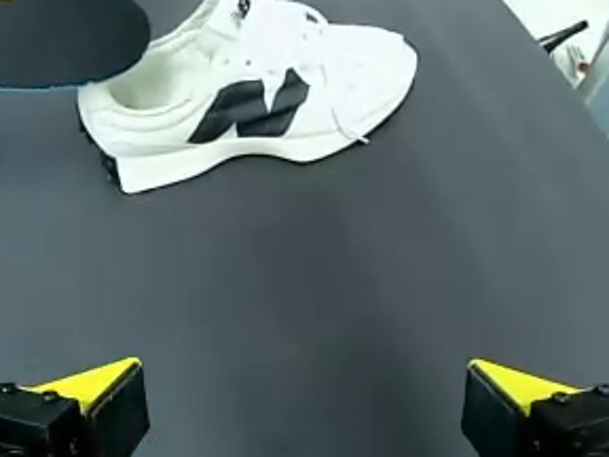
dist the spot at pixel (569, 244) to the spot at pixel (197, 360)? I need it in centimeters. -> ~32.4 cm
Estimate the distance that separates the spot at pixel (62, 337) and the spot at pixel (421, 288). I need it in centimeters. -> ~28.3 cm
Estimate how far from the lens the spot at pixel (256, 212) is. I need it in centimeters. -> ~35.5 cm
How far does the spot at pixel (197, 360) lie from the point of view of this shot? I need it in centimeters. -> ~30.6 cm
From this vantage point, how far off is the spot at pixel (421, 288)? I need it in centimeters. -> ~33.2 cm
